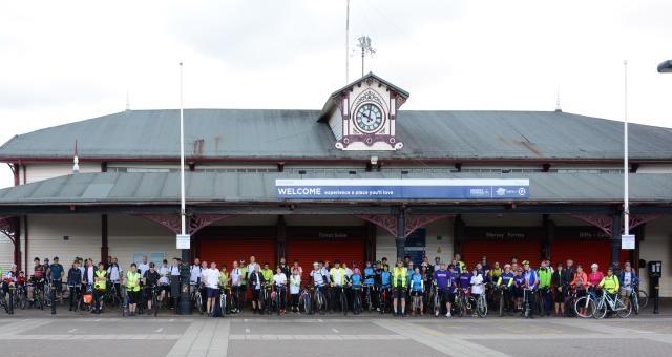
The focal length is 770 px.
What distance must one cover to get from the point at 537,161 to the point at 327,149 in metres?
7.96

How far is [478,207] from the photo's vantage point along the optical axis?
2375 centimetres

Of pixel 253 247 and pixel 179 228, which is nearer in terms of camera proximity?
pixel 179 228

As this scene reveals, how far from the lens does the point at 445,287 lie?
22203 mm

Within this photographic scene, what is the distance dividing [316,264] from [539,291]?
6726mm

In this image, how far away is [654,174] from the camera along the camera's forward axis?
89.6ft

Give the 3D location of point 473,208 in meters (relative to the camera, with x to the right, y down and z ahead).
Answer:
(4.22, 0.92, 23.70)

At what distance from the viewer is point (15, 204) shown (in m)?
22.5

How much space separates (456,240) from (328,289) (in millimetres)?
6737

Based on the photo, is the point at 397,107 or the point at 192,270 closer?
the point at 192,270

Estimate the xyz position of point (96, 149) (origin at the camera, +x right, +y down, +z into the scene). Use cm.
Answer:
(-881, -106, 2825)

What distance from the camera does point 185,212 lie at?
22344 mm

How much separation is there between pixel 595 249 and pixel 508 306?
6.85 meters

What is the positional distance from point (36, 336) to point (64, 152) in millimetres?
12681

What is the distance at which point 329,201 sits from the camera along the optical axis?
75.3 ft

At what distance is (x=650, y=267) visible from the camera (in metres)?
28.5

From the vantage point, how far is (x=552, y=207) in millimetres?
23875

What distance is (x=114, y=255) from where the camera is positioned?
2709 cm

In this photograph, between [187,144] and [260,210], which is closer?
[260,210]

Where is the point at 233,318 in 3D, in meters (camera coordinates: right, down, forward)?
(-2.86, 3.91, 21.45)

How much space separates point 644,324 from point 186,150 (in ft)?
55.0
